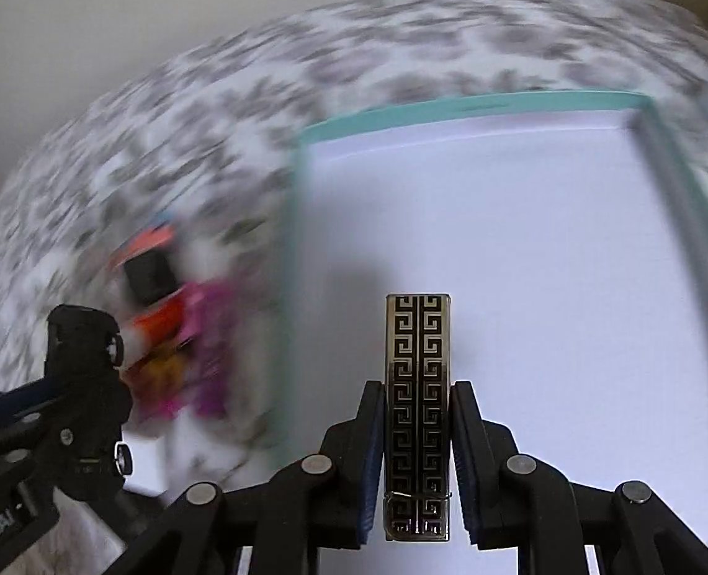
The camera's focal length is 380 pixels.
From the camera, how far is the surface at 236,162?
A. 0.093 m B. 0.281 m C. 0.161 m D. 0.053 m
B. 0.281 m
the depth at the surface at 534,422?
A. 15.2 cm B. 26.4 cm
A. 15.2 cm
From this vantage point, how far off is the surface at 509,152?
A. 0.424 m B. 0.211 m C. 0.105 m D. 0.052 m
B. 0.211 m
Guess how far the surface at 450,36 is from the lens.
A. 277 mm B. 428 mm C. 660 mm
A. 277 mm
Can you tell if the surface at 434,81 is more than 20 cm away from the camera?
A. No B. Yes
B. Yes
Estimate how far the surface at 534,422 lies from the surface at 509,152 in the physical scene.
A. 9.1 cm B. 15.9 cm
B. 15.9 cm
